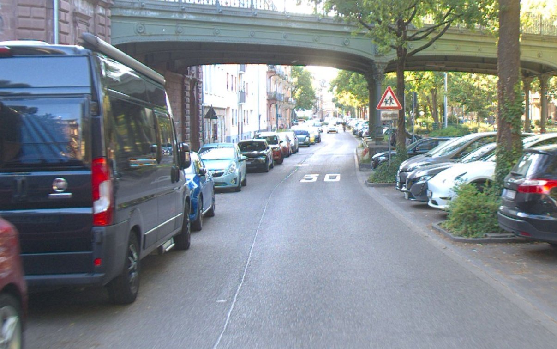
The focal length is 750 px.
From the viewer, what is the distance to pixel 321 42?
32827 mm

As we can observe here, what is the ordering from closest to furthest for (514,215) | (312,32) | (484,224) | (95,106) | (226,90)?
(95,106), (514,215), (484,224), (312,32), (226,90)

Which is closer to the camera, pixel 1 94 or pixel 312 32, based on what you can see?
pixel 1 94

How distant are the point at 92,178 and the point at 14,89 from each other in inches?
40.8

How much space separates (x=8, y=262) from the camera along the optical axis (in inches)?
197

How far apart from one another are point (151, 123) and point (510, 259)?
4.82 m

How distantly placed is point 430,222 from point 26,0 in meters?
14.8

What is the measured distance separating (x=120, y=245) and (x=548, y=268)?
501 centimetres

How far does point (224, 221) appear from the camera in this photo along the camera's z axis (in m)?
15.5

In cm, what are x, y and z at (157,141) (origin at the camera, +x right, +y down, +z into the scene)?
(-147, -39, 927)

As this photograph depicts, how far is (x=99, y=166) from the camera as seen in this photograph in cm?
698

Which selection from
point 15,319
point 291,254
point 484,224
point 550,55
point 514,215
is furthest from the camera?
point 550,55

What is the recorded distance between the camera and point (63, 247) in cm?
697

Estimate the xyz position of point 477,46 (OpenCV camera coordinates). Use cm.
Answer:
(1034, -634, 3787)

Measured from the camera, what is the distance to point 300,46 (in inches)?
1270

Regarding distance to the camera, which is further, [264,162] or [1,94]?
[264,162]

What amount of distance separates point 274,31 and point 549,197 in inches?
921

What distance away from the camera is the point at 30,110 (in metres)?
6.98

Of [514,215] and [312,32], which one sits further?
[312,32]

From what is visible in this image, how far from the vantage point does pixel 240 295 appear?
25.6 ft

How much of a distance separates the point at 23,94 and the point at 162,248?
3461 millimetres

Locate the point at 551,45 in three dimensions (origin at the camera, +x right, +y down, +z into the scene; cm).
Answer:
(1543, -692, 4080)

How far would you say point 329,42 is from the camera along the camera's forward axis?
3307 centimetres
